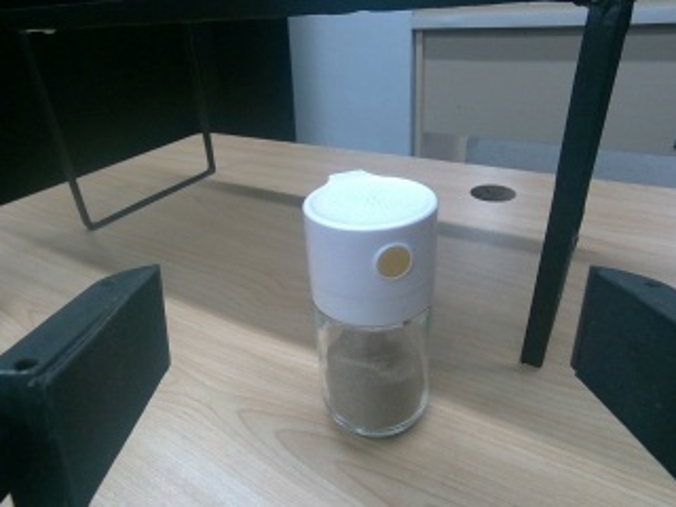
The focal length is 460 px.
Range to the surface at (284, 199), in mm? 621 mm
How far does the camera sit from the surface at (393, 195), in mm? 224 mm
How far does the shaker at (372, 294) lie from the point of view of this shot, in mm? 212 mm
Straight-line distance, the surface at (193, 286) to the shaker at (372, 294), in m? 0.267 m
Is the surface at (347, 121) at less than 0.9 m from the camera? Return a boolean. false
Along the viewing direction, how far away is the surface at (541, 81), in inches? 62.0 in
